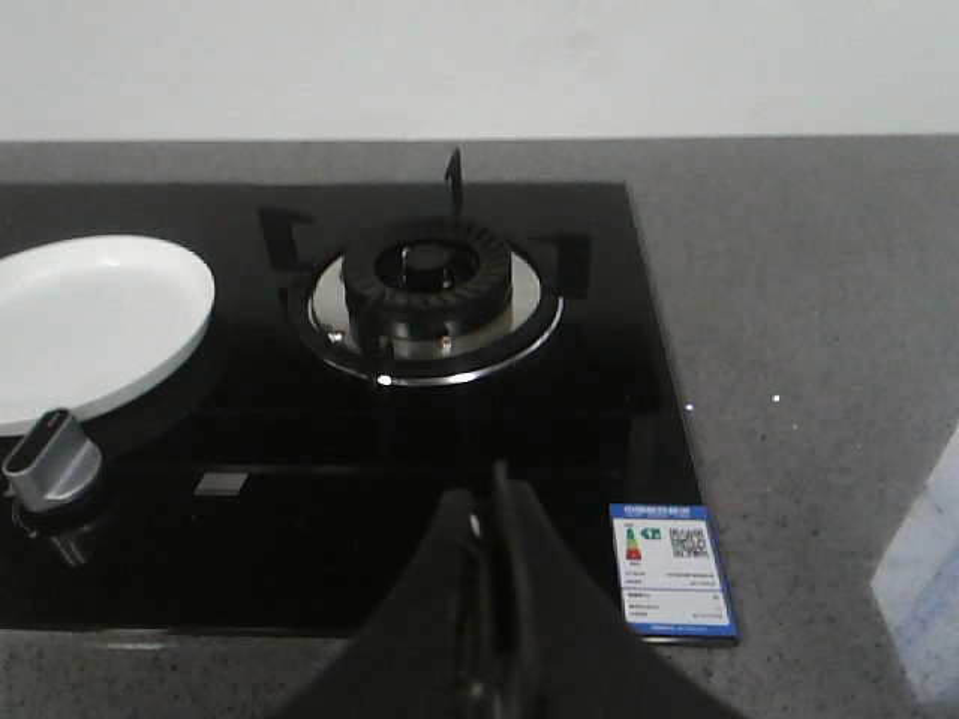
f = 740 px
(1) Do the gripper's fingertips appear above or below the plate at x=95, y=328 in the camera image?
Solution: below
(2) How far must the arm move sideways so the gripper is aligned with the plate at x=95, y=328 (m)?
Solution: 0.244 m to the left
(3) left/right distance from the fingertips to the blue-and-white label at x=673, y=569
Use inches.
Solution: 3.3 in to the right
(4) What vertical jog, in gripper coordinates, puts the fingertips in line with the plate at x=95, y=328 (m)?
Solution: 0.085 m down
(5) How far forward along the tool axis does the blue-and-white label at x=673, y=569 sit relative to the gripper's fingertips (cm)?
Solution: 17.7 cm
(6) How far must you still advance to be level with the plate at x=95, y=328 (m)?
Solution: 0.340 m
